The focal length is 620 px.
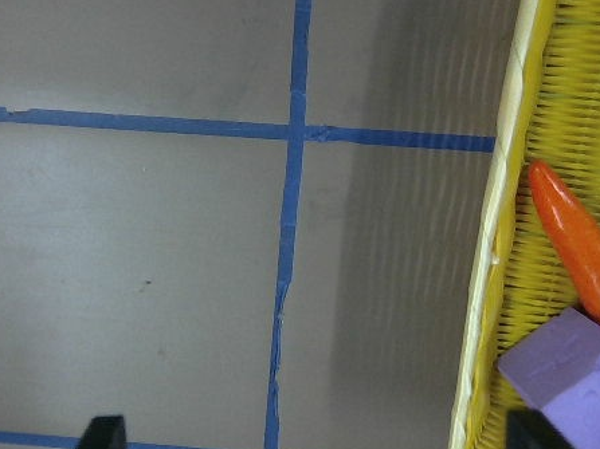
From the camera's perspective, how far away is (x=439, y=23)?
0.38 metres

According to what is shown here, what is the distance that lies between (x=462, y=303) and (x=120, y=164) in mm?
245

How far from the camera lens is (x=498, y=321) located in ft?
1.35

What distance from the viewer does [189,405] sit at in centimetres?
44.4

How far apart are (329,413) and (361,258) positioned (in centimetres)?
11.6

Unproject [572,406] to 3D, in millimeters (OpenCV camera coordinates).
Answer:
(154, 104, 366)

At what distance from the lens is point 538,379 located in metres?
0.38

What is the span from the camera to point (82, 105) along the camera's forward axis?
393mm

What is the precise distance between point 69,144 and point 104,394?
18.0 cm

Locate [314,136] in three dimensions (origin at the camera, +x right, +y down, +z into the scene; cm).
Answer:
(0.9, -5.7, 39.8)

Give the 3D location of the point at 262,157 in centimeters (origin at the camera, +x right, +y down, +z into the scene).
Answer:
(-2.4, -4.3, 40.1)

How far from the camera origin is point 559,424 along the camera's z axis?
368 millimetres

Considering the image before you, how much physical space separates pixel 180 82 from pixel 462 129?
7.11 inches

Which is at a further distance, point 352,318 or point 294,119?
point 352,318

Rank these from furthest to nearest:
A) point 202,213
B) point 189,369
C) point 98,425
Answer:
point 189,369 > point 202,213 > point 98,425

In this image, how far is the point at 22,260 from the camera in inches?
16.48

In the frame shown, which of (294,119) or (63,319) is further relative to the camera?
(63,319)

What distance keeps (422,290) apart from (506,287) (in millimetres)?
53

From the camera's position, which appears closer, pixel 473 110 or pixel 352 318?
pixel 473 110

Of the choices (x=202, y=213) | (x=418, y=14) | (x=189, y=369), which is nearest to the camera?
(x=418, y=14)

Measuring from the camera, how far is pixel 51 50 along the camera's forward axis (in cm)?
38.5

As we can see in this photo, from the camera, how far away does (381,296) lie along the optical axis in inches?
16.71

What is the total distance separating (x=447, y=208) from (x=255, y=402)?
189mm
